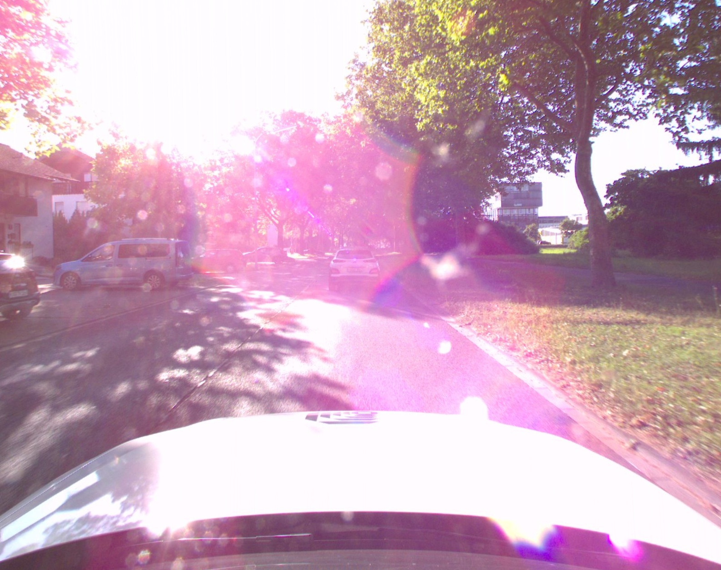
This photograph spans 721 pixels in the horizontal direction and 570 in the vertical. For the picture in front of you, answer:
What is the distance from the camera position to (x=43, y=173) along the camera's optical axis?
25.2 m

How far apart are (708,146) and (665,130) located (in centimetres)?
1438

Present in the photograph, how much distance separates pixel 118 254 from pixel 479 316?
42.0ft

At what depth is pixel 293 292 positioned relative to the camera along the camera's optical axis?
14956 millimetres

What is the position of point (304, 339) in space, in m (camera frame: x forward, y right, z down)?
(7.38, -0.96, 0.87)

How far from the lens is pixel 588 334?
670cm

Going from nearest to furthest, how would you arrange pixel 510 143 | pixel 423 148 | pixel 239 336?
pixel 239 336 → pixel 423 148 → pixel 510 143

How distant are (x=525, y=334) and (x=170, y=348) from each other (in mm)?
5469

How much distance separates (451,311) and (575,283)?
581 cm

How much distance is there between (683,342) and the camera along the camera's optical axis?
6.10m

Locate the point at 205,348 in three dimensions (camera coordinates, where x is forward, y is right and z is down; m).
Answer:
(6.85, -2.44, 0.95)

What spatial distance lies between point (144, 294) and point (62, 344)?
7.64 metres

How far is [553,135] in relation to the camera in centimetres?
1410

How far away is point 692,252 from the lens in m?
31.4

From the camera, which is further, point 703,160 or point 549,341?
point 703,160

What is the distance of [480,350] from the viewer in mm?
6709

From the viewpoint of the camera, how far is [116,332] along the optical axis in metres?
8.02

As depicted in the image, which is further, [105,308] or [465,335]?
[105,308]

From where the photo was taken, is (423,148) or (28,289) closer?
(28,289)

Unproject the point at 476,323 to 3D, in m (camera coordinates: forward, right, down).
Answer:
(8.20, 2.05, 0.66)

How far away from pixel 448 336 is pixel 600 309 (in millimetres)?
3397

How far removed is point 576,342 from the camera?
6373mm

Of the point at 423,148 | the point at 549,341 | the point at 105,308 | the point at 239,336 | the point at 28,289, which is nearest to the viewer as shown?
the point at 549,341
